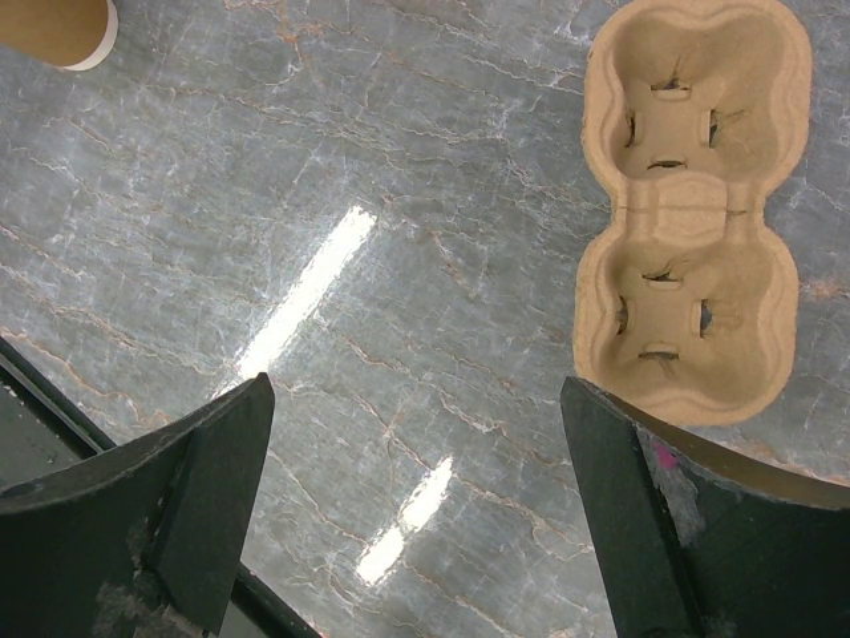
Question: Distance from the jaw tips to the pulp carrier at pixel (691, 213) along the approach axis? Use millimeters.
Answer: About 124 mm

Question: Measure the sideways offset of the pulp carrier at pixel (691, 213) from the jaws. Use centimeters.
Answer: 13.6 cm right

